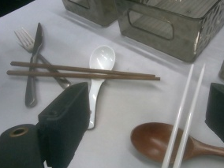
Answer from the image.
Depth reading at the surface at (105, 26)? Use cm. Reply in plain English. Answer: 35.2cm from the camera.
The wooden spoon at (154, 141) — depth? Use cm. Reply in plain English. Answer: I'd say 17.6cm.
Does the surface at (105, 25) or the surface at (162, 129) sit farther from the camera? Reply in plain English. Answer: The farther one is the surface at (105, 25).
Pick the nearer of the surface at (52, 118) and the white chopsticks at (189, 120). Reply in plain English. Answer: The surface at (52, 118) is closer.
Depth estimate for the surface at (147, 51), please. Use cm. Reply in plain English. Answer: Approximately 28.5cm.
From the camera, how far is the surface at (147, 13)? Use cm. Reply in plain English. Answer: The depth is 23.6cm.
